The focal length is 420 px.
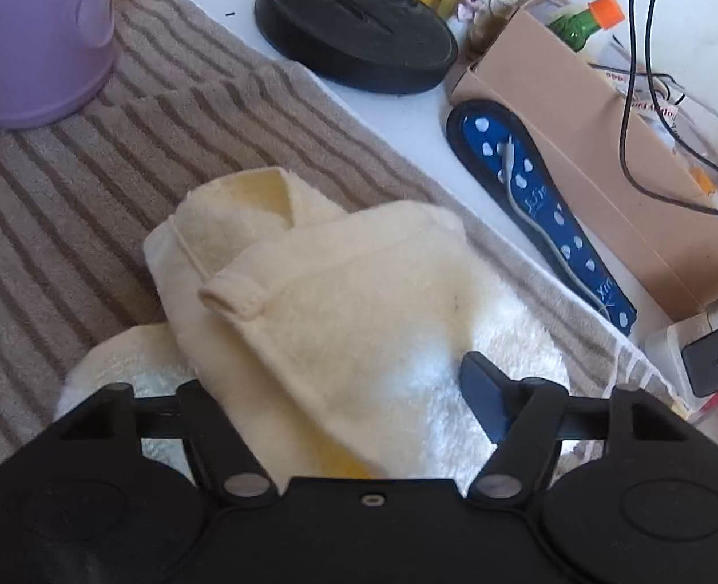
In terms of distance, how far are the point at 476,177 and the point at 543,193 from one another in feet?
0.17

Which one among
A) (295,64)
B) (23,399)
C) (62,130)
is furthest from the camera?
(295,64)

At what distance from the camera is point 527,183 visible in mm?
266

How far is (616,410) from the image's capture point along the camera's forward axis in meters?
0.07

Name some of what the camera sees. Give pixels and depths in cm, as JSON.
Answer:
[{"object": "blue spotted insole", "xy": [543, 212], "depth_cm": 26.1}, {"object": "pale yellow cloth", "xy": [314, 292], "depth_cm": 11.7}, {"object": "striped towel", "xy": [28, 212], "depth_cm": 14.1}]

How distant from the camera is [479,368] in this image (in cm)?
11.6

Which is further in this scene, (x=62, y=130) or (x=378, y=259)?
(x=62, y=130)

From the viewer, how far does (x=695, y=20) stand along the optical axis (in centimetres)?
25.1

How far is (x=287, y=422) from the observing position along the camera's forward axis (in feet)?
0.34

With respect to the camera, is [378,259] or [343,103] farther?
[343,103]

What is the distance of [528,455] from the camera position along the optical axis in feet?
0.21

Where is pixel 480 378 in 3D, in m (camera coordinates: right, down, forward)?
(0.034, 0.024, 0.113)

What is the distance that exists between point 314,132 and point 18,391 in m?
0.19

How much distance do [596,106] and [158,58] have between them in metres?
0.28

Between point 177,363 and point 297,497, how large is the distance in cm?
7.9

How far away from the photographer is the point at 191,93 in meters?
0.19

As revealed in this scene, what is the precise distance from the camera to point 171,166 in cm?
17.8

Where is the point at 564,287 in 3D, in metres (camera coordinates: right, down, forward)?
(0.126, -0.002, 0.240)
